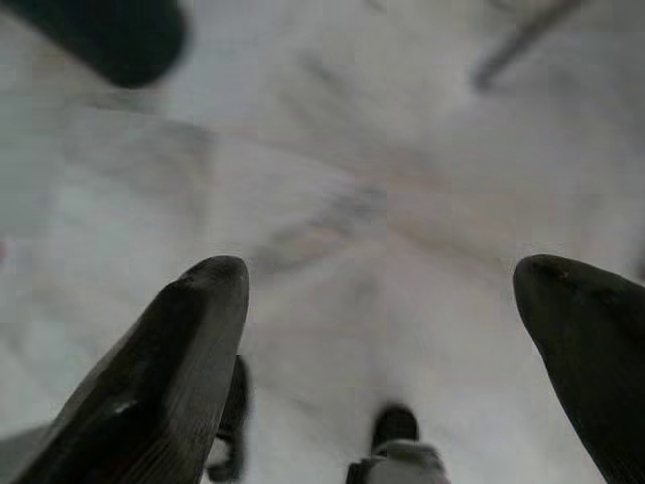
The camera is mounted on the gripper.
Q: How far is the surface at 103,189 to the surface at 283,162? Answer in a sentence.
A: A string stretched from the surface at 103,189 to the surface at 283,162 would measure 14.7 inches.
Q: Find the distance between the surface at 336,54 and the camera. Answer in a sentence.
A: The surface at 336,54 appears at a camera distance of 31.3 inches.
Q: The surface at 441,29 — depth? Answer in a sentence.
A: Measured from the camera, the surface at 441,29 is 30.9 inches away.
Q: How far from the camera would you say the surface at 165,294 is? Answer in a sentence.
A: The camera's distance to the surface at 165,294 comes out to 2.8 inches.
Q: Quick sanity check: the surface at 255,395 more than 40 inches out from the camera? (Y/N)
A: N
